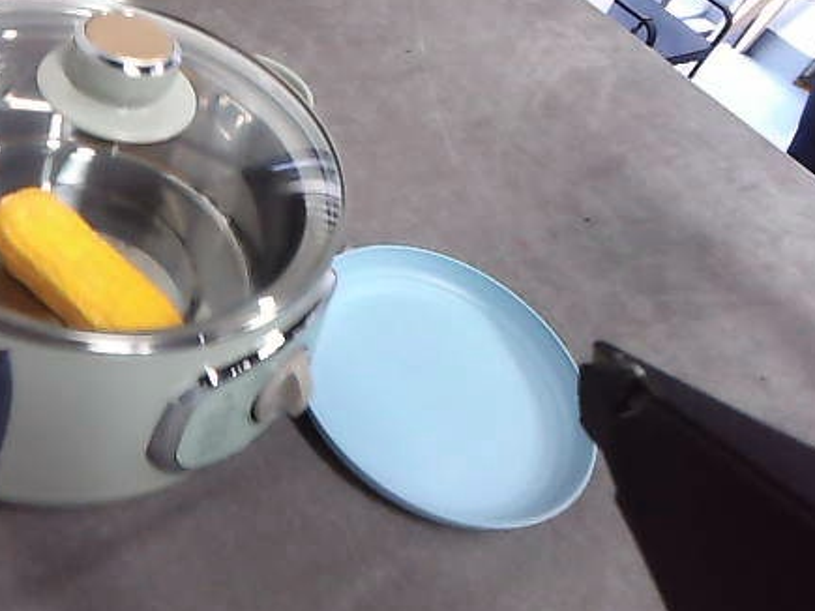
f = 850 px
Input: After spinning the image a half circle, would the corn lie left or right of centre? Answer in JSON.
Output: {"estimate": "right"}
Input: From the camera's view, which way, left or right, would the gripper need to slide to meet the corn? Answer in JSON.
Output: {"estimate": "left"}
